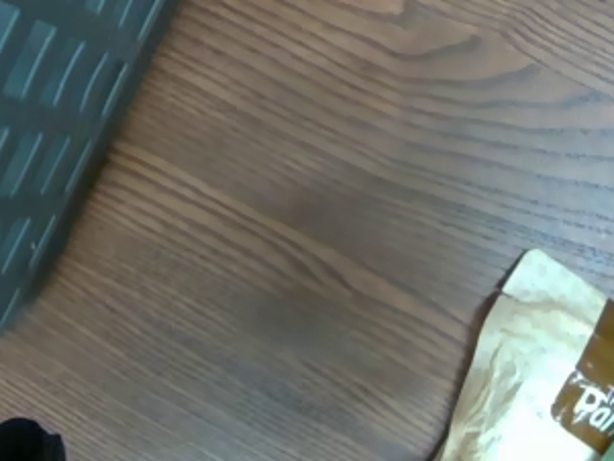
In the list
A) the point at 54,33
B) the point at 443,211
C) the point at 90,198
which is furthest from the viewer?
the point at 90,198

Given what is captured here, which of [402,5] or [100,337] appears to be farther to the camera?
[100,337]

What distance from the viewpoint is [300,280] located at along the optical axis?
1.072 feet

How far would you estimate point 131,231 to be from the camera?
1.123ft

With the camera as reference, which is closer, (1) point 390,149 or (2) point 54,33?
(2) point 54,33

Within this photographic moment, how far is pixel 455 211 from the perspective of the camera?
312mm

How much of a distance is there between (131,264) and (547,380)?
0.211 meters

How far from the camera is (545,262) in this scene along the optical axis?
0.304 meters

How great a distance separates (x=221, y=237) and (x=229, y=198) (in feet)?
0.064

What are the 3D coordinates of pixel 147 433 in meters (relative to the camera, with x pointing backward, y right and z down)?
(-0.345, -0.079, 0.103)

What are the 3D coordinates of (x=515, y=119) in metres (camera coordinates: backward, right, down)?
(-0.305, 0.099, -0.053)

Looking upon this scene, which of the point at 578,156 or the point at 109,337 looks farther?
the point at 109,337

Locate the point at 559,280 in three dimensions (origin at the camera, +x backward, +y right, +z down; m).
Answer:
(-0.303, 0.120, 0.024)

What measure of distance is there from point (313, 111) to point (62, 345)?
17.6 centimetres

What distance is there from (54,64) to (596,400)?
0.870 feet

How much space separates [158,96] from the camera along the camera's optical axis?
0.337 meters

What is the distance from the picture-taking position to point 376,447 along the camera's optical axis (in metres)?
0.323

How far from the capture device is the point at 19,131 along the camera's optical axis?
0.799ft

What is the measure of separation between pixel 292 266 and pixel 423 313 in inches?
2.66

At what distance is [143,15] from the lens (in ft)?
0.978

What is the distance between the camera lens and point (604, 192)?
299mm

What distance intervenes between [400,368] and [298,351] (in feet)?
0.166

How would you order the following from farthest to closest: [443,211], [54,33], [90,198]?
[90,198] > [443,211] > [54,33]
